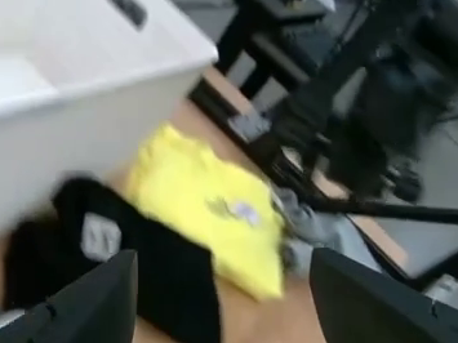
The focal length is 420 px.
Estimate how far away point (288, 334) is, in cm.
57.1
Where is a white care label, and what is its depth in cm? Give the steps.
Pixel: (99, 230)
Endpoints: (81, 237), (120, 237)
Span in the image = 120 − 81 = 39 px
Actual span ≈ 4.1 cm
Depth = focal length × actual span ÷ span in the image = 420 × 4.1 ÷ 39 = 44.2 cm
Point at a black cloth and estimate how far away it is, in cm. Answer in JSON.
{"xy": [45, 261], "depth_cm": 41.9}
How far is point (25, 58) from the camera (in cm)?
63.0
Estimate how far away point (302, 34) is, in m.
1.175
